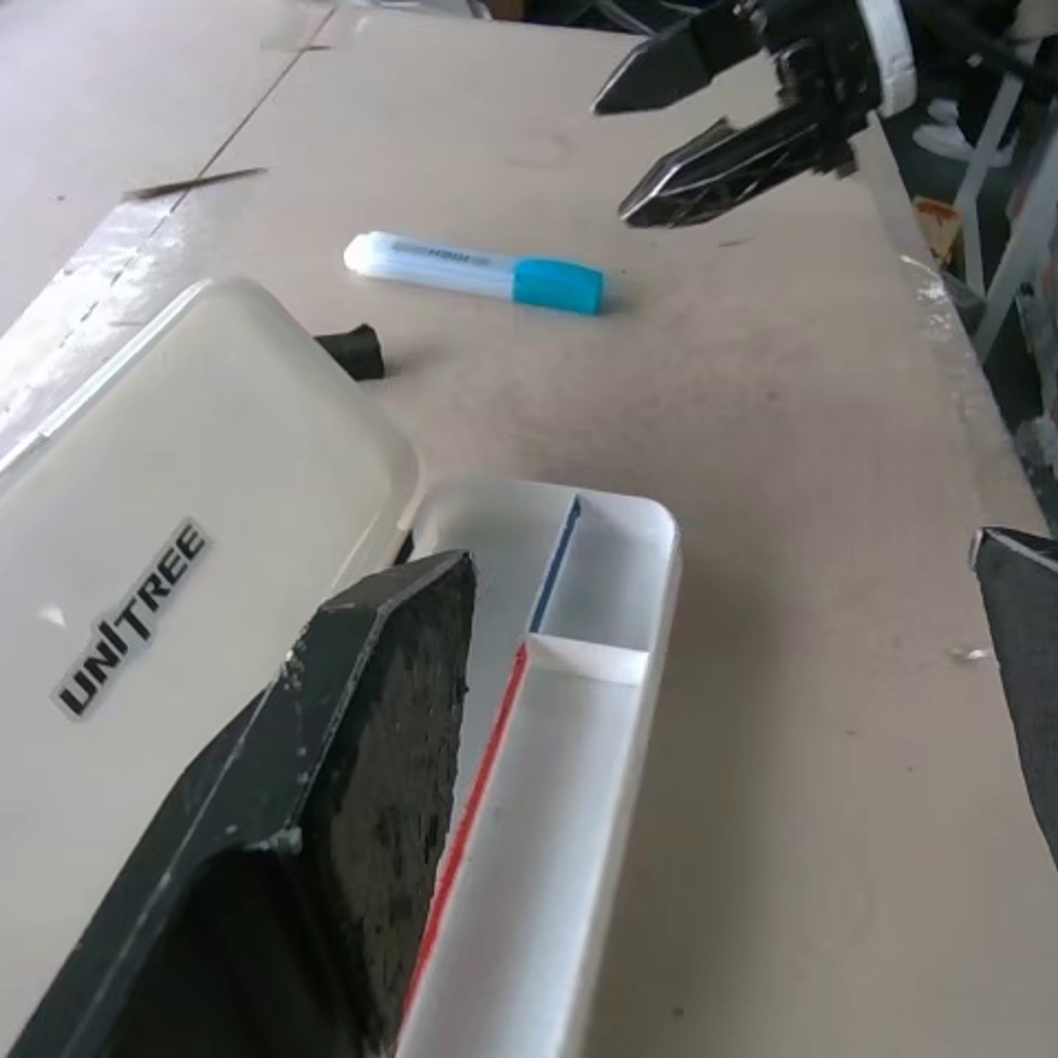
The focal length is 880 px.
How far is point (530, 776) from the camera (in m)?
0.226
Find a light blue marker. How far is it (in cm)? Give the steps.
Position in the image: (532, 281)
Opposite edges: (347, 248), (601, 292)
Apparent span = √((601 - 347)² + (292 - 248)²) = 258 px
Real span ≈ 11.7 cm
Distance from the camera = focal length × real span / apparent span = 880 × 11.7 / 258 = 39.9 cm
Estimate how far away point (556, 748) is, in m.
0.232
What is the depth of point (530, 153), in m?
0.483
